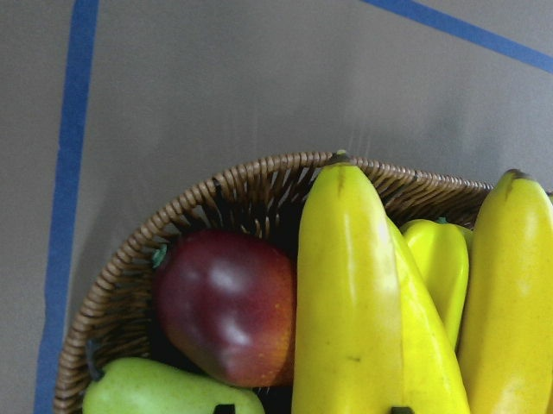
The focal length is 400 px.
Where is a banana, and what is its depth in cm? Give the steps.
Pixel: (348, 366)
Endpoints: (297, 284), (397, 284)
Span in pixels = 397 - 297 = 100 px
Physical span: about 4.0 cm
Distance = focal length * physical span / span in pixels = 400 * 4.0 / 100 = 16.0 cm
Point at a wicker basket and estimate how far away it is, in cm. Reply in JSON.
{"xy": [256, 197], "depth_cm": 19.5}
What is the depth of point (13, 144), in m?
0.17
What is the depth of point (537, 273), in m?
0.18
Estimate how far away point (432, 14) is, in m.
0.24
